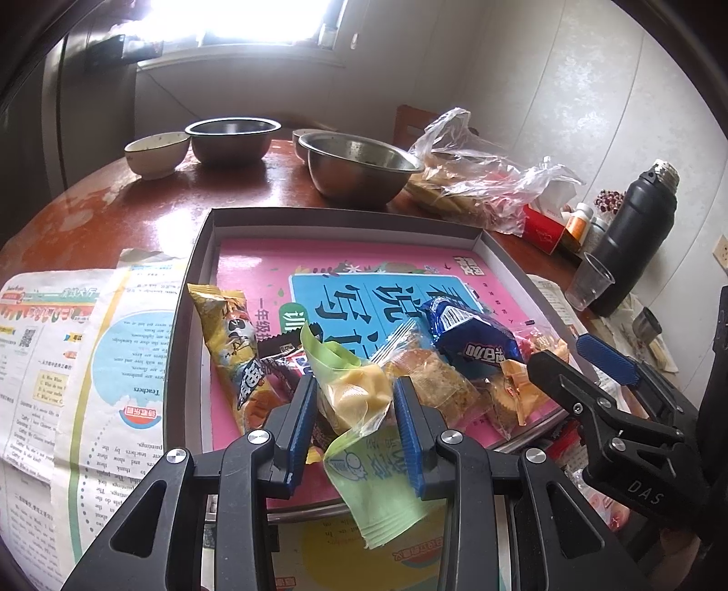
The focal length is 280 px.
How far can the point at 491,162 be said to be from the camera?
13.44 inches

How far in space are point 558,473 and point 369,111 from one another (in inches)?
55.13

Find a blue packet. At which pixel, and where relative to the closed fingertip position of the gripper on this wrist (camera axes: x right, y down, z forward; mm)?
[473, 337], offset (70, -19, 29)

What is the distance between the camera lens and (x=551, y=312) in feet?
0.75

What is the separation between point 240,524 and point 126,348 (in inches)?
6.39

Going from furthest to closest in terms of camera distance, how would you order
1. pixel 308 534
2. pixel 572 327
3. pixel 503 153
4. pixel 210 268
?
pixel 503 153 → pixel 572 327 → pixel 210 268 → pixel 308 534

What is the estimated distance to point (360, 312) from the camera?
0.668 feet

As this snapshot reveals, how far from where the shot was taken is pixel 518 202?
32.8 cm

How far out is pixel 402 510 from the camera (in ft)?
0.28

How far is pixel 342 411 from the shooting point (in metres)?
0.10

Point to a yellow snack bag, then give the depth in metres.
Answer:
(225, 341), 0.127 metres

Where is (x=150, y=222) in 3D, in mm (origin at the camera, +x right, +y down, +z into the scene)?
(-230, -98, 237)

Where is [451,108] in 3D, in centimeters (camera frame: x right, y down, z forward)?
(48.7, -106.1, 112.9)

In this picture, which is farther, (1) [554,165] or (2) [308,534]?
(1) [554,165]

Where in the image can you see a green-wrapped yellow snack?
(360, 396)

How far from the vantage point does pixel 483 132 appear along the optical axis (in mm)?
993

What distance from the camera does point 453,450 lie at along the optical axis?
0.07 metres

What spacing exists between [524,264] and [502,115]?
985mm

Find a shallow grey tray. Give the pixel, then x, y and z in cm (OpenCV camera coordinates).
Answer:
(346, 217), at (-1.1, -8.7, 25.3)

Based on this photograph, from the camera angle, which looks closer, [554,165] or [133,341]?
[133,341]

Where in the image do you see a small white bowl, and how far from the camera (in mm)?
(157,152), 270 mm

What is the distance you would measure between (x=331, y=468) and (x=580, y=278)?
416 millimetres
